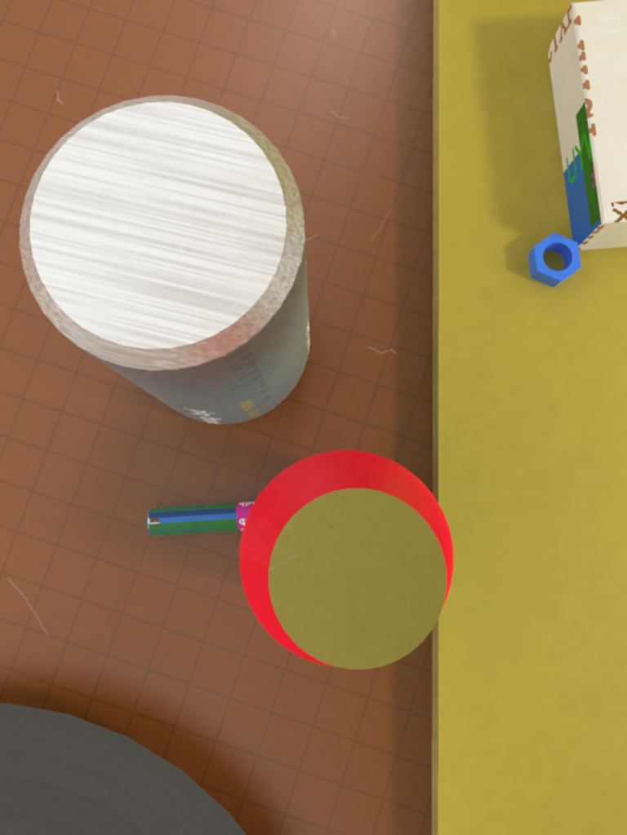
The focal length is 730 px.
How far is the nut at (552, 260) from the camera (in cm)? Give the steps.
True size ≈ 2.0 cm
Endpoints: (531, 276), (577, 243)
Apparent size = √((577 − 531)² + (276 − 243)²) = 57 px
Distance from the camera = focal length × true size ÷ apparent size = 730 × 2.0 ÷ 57 = 25.6 cm
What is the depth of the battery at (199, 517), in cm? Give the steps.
True size ≈ 1.0 cm
Endpoints: (199, 504), (201, 532)
Apparent size = √((201 − 199)² + (532 − 504)²) = 28 px
Distance from the camera = focal length × true size ÷ apparent size = 730 × 1.0 ÷ 28 = 26.1 cm
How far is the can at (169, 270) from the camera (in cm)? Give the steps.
True size ≈ 6.5 cm
Endpoints: (108, 365), (261, 132)
Apparent size = √((261 − 108)² + (365 − 132)²) = 279 px
Distance from the camera = focal length × true size ÷ apparent size = 730 × 6.5 ÷ 279 = 17.0 cm
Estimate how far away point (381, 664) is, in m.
0.121
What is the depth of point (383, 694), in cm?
26.9
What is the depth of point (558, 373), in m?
0.269
